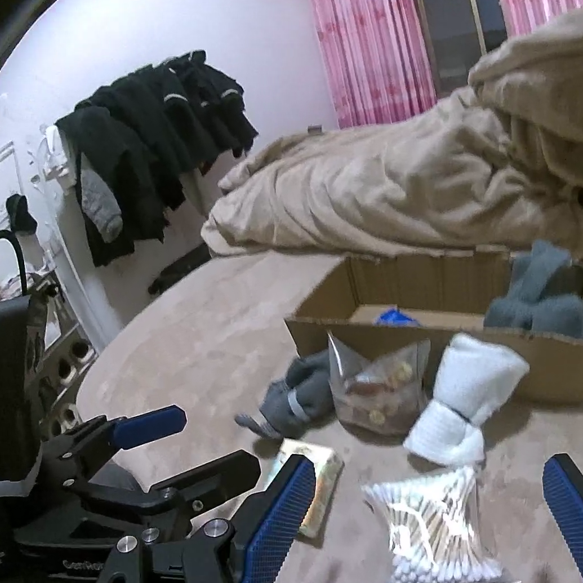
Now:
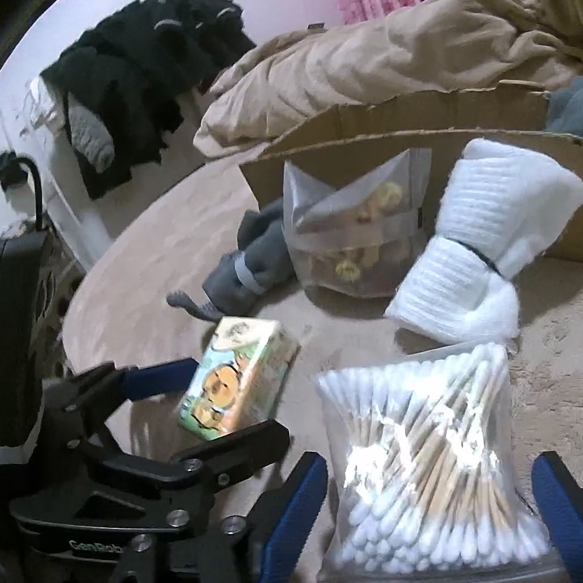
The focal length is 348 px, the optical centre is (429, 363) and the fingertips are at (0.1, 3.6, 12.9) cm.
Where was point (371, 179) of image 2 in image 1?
[392, 362]
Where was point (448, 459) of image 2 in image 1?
[444, 529]
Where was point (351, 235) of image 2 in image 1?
[380, 397]
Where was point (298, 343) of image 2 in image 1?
[343, 461]
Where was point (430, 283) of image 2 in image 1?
[431, 431]
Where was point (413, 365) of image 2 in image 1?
[423, 480]
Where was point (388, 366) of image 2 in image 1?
[408, 481]
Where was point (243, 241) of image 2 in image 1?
[292, 381]
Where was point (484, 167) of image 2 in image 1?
[462, 359]
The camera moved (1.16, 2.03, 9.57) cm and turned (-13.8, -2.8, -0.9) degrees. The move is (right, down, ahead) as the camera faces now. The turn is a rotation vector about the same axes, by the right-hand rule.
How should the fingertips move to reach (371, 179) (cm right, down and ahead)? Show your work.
Match in image 1: (392, 362)
Lens distortion: too large to triangulate
Estimated depth ≈ 12.8 cm
Right of the camera ≈ -2.4 cm
Down from the camera ≈ -7.6 cm
From the fingertips = (right, down, depth) - fingertips = (-2.4, -7.6, 12.8) - (0.1, 3.6, 12.9) = (-2.5, -11.2, -0.1) cm
Between the fingers? no
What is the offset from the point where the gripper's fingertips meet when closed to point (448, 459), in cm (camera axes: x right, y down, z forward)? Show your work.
Match in image 1: (444, 529)
Lens distortion: too large to triangulate
Estimated depth ≈ 9.8 cm
Right of the camera = (x - centre x) × depth / focal length = (448 - 429) × 9.8 / 348 = 0.5 cm
Down from the camera = (y - centre y) × depth / focal length = (459 - 363) × 9.8 / 348 = 2.7 cm
From the fingertips = (right, down, depth) - fingertips = (0.5, 2.7, 9.8) - (0.1, 3.6, 12.9) = (0.4, -0.9, -3.1) cm
Between the fingers? maybe
